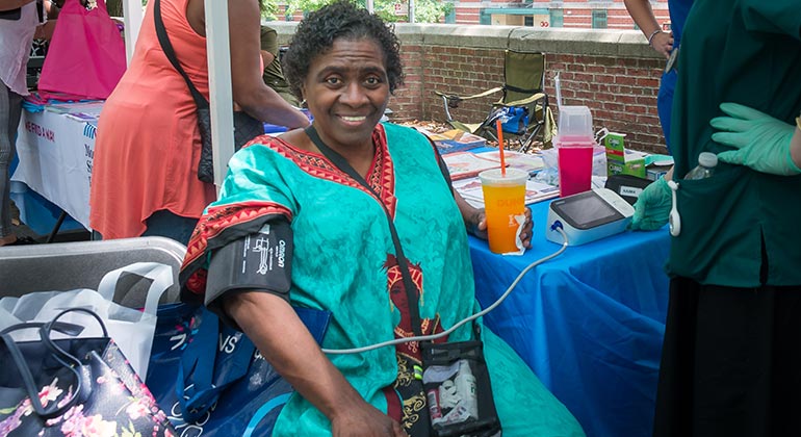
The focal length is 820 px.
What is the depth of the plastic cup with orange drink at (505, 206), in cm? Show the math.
Edges: (507, 168), (507, 254)
Physical size ≈ 22.8 cm
Size in pixels = 254 - 168 = 86 px
Distance = focal length * physical size / size in pixels = 820 * 22.8 / 86 = 217.4 cm
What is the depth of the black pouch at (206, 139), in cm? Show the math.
Edges: (208, 105), (208, 183)
Physical size ≈ 26.6 cm
Size in pixels = 183 - 105 = 78 px
Distance = focal length * physical size / size in pixels = 820 * 26.6 / 78 = 279.6 cm
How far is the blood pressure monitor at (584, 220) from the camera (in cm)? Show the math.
Edges: (546, 233), (633, 209)
Physical size ≈ 25.6 cm
Size in pixels = sqrt((633 - 546)^2 + (233 - 209)^2) = 90 px
Distance = focal length * physical size / size in pixels = 820 * 25.6 / 90 = 233.2 cm
